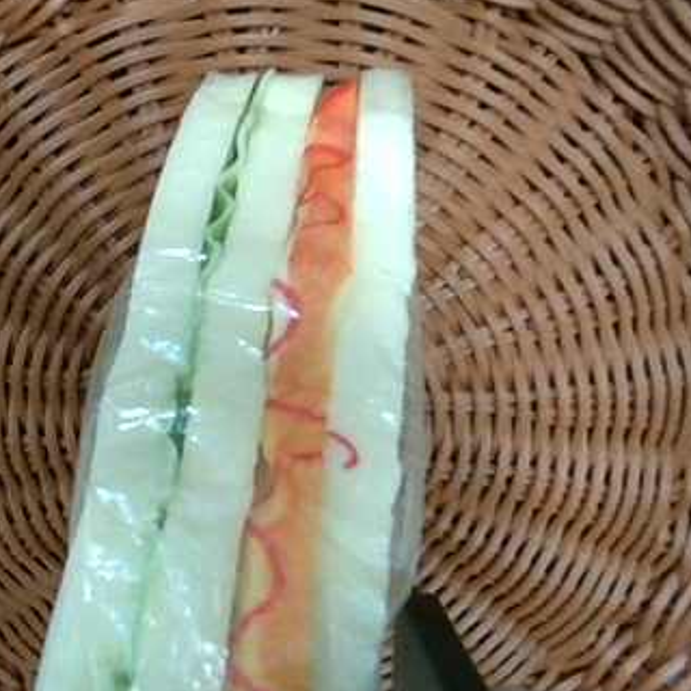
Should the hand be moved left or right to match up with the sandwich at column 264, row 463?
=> right
